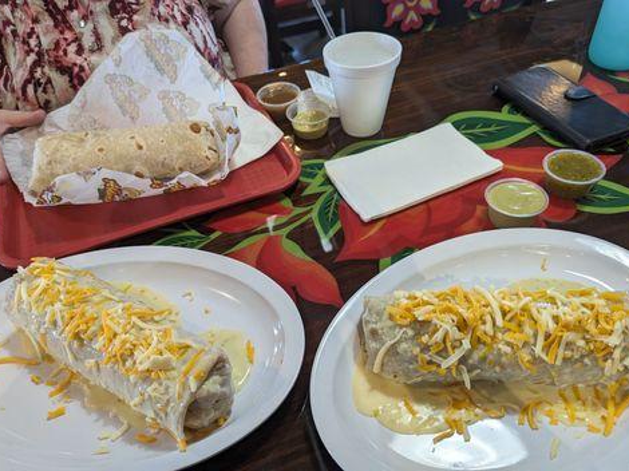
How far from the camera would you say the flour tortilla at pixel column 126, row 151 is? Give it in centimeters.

86.5 cm.

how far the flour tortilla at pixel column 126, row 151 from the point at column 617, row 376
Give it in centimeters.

56.4 cm.

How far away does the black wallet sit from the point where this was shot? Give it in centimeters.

89.6 cm.

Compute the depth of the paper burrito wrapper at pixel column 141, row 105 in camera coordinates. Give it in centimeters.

95.2 cm.

